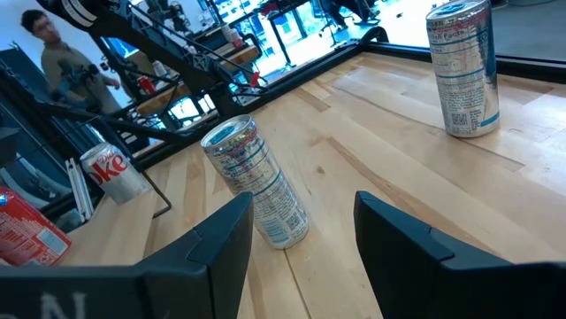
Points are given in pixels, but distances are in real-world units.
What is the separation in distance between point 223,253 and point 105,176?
0.514 meters

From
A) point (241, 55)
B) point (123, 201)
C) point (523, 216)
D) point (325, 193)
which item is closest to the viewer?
point (523, 216)

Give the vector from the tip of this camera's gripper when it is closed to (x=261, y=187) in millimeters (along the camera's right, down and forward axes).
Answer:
(-31, 6, 149)

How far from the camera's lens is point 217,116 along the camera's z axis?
722 mm

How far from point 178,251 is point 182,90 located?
1.726 meters

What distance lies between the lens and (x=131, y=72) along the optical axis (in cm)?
180.0

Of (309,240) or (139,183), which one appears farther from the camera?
(139,183)

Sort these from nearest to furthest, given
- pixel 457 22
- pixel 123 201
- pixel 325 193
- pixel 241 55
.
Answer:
pixel 457 22 → pixel 325 193 → pixel 123 201 → pixel 241 55

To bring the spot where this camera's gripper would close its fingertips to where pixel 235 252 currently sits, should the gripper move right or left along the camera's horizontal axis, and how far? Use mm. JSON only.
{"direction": "left", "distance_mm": 24}

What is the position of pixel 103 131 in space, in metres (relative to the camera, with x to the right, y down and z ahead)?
(-0.397, -0.061, 0.631)

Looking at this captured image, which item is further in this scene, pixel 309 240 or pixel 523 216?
pixel 309 240

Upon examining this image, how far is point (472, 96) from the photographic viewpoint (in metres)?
0.289

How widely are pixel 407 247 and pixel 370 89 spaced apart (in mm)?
498

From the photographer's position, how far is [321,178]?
0.376 meters

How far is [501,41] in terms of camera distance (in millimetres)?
2161

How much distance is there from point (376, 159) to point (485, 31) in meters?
0.168

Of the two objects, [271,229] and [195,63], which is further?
[195,63]

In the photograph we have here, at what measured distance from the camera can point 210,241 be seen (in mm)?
68

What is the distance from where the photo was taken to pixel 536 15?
7.393 ft

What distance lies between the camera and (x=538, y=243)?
0.204 meters

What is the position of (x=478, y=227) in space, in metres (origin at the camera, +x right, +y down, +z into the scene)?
(0.158, 0.055, 0.233)

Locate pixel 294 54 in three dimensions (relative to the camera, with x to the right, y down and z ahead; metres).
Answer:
(0.132, -1.278, 3.521)

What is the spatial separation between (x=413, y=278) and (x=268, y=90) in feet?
2.262

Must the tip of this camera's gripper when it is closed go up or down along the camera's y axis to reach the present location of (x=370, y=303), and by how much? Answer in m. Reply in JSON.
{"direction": "down", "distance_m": 0.092}

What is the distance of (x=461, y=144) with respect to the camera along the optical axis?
1.039ft

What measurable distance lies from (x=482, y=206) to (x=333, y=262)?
0.451 feet

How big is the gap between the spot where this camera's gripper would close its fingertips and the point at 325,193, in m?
0.243
